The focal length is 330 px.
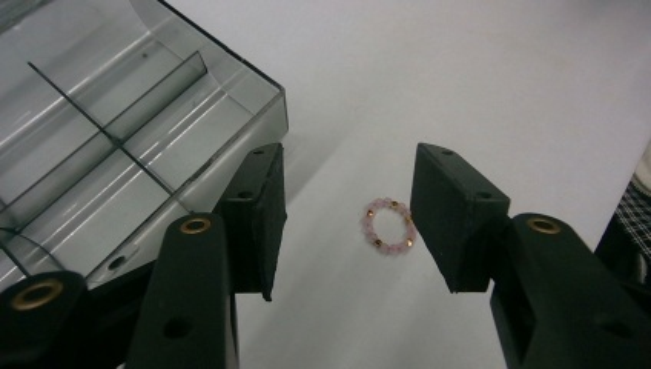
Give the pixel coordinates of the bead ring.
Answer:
(389,226)

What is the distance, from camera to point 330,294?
15.4 cm

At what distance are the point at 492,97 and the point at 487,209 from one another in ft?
0.48

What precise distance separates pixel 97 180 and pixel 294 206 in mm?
100

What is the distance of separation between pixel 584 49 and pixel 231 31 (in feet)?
0.73

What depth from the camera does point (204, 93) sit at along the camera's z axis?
186mm

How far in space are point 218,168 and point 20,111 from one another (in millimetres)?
133

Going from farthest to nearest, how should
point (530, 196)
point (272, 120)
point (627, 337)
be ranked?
point (530, 196) > point (272, 120) > point (627, 337)

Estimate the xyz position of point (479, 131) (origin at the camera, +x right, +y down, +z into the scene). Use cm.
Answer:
(8.6, -3.0, 18.6)

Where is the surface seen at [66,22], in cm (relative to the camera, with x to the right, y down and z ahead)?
(-13.3, -8.3, 16.9)

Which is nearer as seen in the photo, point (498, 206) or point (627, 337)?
point (627, 337)

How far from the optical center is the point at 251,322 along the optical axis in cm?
15.0

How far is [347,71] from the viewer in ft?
0.65

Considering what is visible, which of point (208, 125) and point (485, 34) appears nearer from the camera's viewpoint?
point (208, 125)

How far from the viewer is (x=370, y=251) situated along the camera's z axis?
162 millimetres

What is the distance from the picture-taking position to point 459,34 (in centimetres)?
21.1

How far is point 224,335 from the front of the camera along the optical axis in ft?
0.16

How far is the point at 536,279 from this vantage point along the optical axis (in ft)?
0.19
